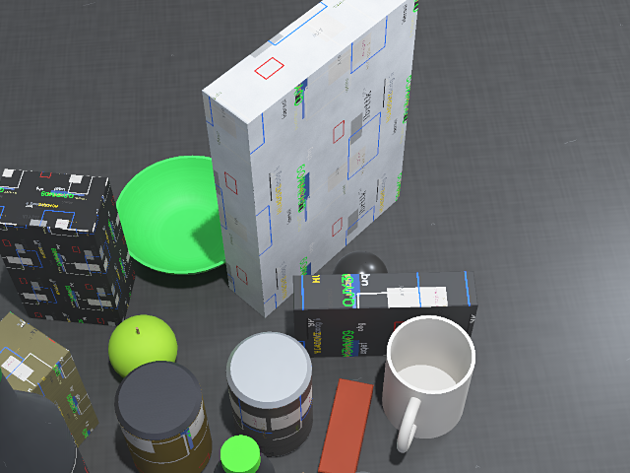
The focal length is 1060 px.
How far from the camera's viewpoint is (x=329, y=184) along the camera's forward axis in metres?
0.992

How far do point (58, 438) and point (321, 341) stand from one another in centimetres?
30.4

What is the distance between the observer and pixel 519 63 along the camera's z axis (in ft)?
4.127

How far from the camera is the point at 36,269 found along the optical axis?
0.983 m

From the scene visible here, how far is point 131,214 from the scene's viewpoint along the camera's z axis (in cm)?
110.7

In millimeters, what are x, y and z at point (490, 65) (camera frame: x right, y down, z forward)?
(209, -203, 1256)

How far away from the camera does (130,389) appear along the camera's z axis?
2.942 ft

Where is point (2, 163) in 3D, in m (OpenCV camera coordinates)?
(-0.348, -0.082, 1.178)

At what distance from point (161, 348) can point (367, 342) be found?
0.195m

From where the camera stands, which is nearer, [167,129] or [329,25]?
[329,25]

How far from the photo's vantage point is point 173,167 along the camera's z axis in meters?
1.129

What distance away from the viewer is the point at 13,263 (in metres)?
0.979

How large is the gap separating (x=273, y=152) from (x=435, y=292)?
21.1 centimetres

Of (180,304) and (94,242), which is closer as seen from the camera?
(94,242)

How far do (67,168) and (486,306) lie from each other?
1.585 feet

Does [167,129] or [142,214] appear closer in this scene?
[142,214]

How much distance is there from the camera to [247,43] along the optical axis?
1.279m
